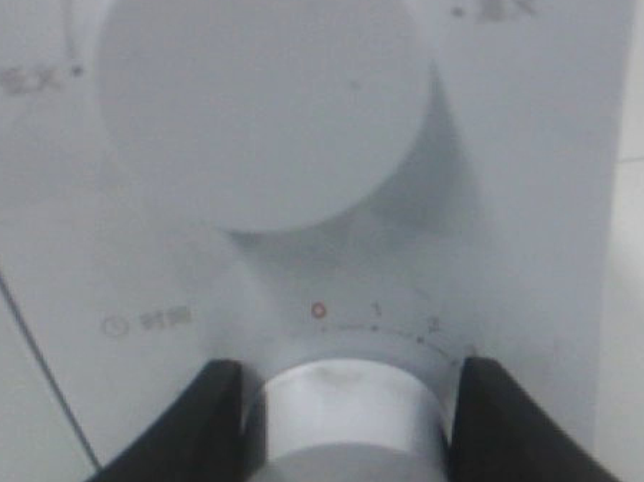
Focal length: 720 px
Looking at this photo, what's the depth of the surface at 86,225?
Approximately 100 mm.
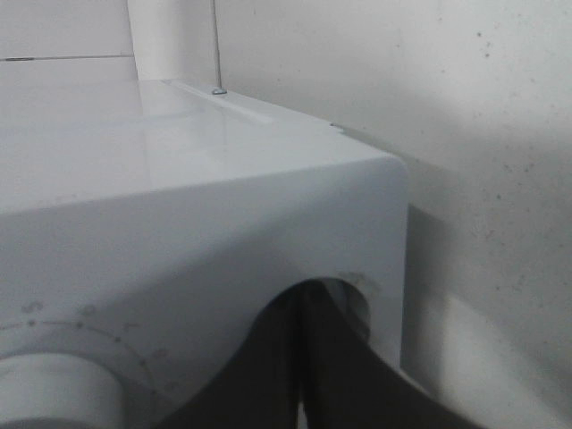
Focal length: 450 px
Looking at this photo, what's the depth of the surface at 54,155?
Approximately 112 mm.
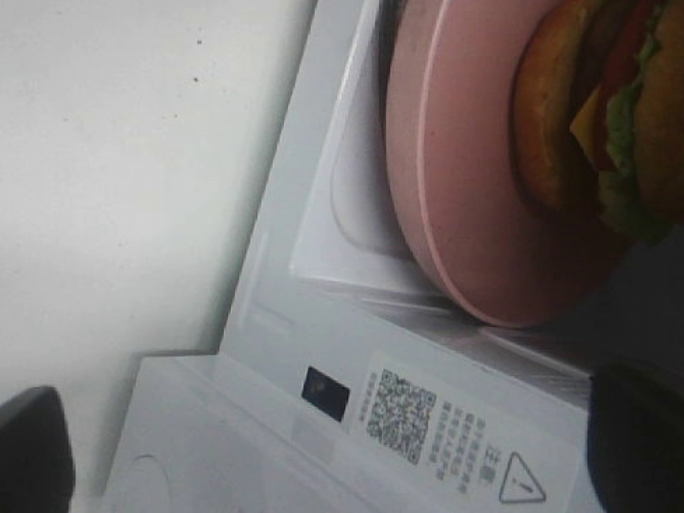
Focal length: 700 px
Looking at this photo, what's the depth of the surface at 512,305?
Approximately 327 mm.
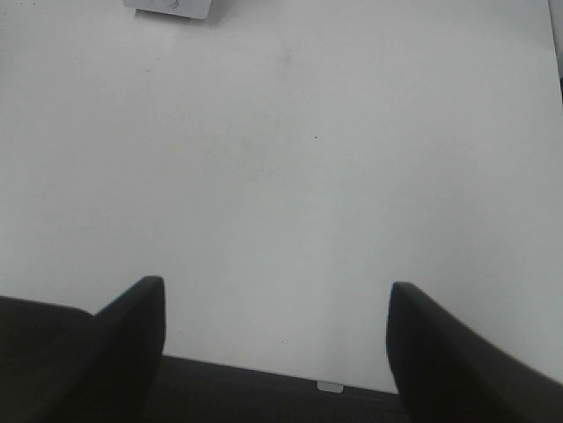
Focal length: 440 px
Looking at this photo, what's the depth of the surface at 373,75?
Approximately 473 mm.
